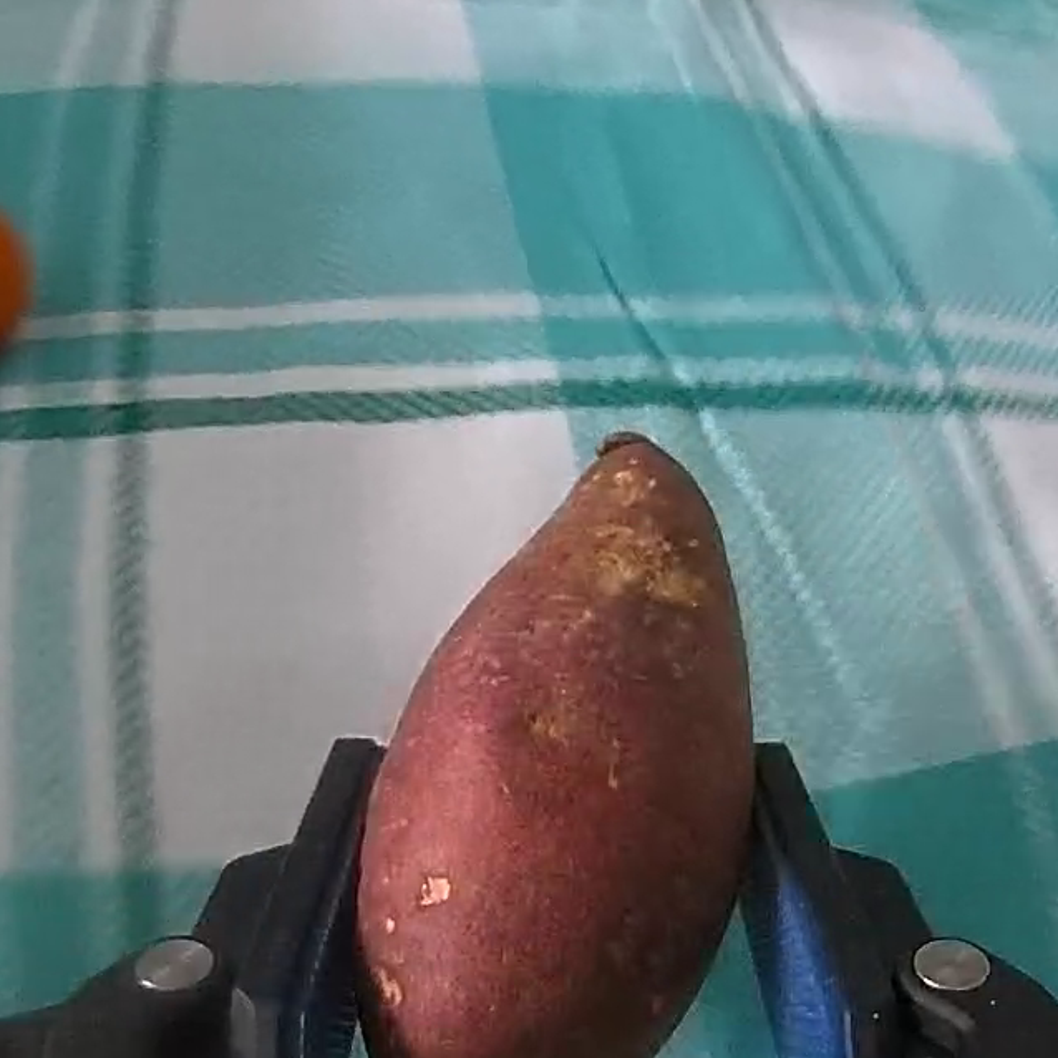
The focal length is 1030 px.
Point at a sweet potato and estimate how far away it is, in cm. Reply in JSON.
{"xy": [562, 790], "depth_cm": 8.8}
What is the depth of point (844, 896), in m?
0.084
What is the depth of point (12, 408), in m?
0.167
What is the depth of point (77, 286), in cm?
18.3
